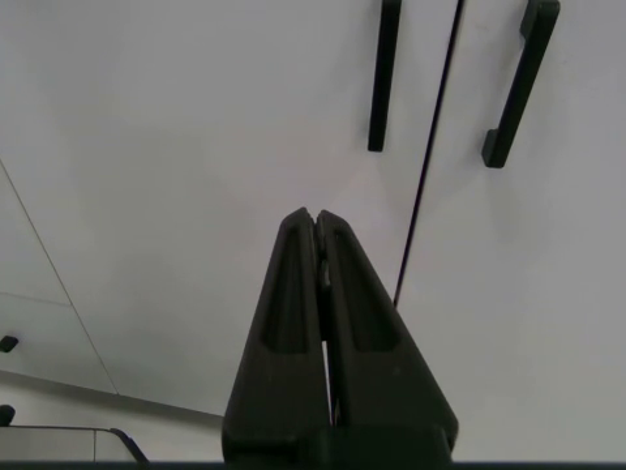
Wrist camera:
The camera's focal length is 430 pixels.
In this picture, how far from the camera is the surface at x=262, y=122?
30.7 centimeters

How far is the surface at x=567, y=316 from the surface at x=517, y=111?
21.4 centimeters

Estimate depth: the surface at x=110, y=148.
34.3 centimeters

